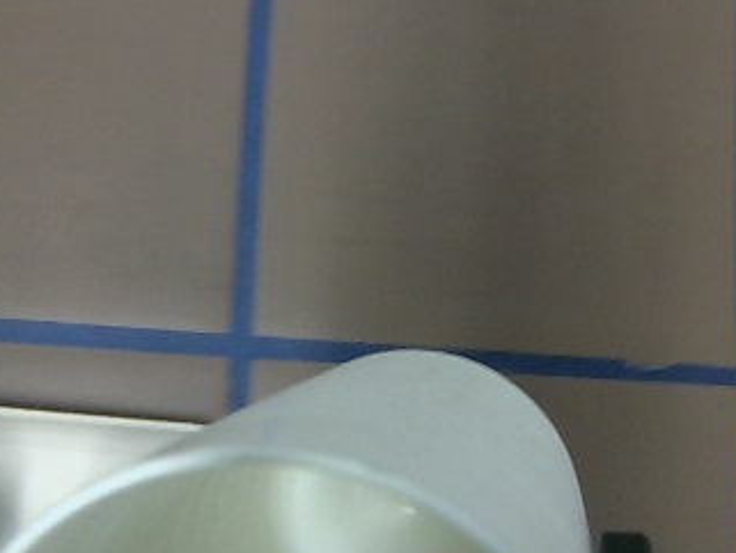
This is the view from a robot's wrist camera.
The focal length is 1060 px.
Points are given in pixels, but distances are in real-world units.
Question: Now find how far the spot at [450, 145] is from the spot at [416, 152].
Answer: About 0.6 inches

Question: So how far away from us is the spot at [425, 297] in this picture?
Answer: About 18.2 inches

Question: Depth to the spot at [551, 281], please.
Answer: About 18.4 inches

Question: The spot at [212, 448] — depth?
Answer: About 5.8 inches

Question: distance from camera to the spot at [450, 145]?
Answer: About 18.4 inches

